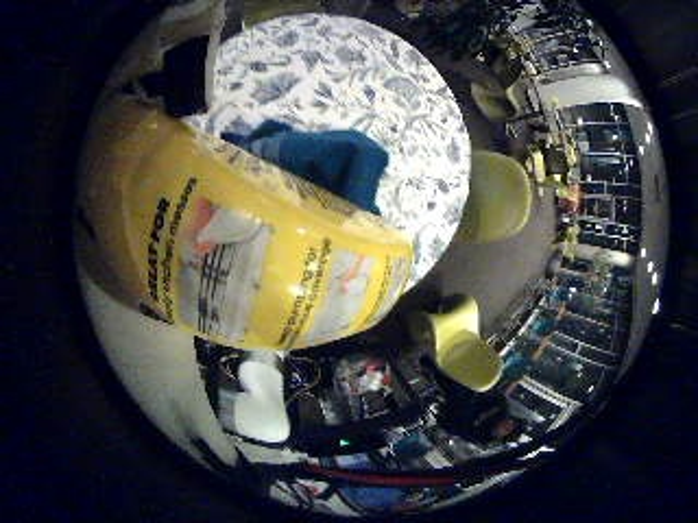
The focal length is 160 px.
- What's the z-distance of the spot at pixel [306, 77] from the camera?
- Around 11.9 in
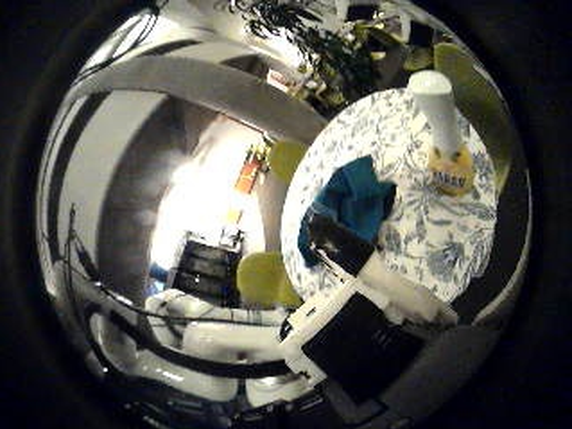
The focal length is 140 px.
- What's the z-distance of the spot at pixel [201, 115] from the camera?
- Around 79.1 in
